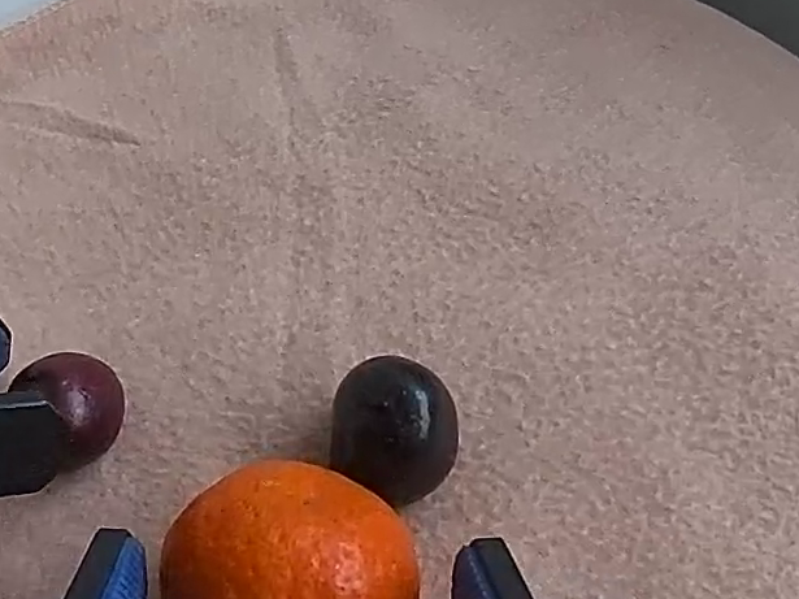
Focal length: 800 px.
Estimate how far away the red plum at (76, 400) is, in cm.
15.6
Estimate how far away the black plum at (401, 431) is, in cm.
14.4
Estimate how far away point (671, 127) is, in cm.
20.0
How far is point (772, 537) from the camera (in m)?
0.131
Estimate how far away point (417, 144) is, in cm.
20.5
